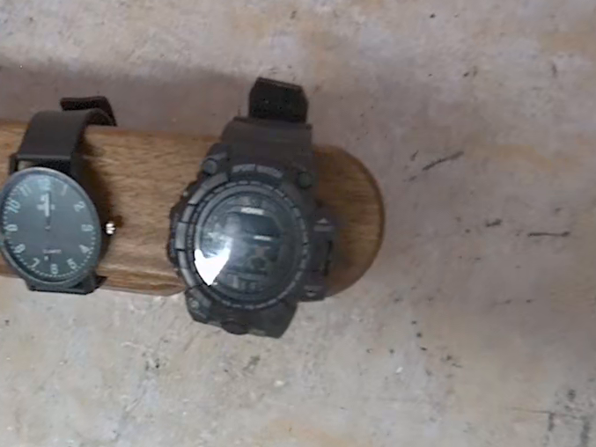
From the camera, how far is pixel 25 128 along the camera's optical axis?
0.203 metres

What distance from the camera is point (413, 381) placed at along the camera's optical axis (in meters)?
0.274

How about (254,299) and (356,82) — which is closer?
(254,299)

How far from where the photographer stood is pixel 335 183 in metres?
0.207

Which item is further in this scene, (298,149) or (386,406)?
(386,406)

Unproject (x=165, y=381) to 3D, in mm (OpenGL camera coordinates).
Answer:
(-63, -70, -269)

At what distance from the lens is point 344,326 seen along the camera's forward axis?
0.278 m

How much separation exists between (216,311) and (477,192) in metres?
0.153

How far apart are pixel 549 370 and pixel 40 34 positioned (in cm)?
28.8

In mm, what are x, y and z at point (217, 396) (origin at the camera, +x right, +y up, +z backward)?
(-38, -75, -268)

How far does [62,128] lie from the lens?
0.199 metres

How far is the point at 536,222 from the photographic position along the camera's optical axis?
0.293 meters

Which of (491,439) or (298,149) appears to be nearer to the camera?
(298,149)

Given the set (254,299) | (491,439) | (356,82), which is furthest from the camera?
(356,82)

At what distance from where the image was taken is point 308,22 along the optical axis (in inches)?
12.33

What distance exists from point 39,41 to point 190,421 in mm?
200

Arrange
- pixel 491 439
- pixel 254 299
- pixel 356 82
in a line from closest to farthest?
pixel 254 299
pixel 491 439
pixel 356 82

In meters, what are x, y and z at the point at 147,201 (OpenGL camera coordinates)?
(-0.052, 0.007, -0.202)

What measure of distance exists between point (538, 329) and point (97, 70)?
0.238m

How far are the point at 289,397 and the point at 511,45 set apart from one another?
0.181m

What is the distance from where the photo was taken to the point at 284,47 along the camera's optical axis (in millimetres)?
310

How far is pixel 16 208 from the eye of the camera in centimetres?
19.2

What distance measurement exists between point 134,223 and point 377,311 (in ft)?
0.417
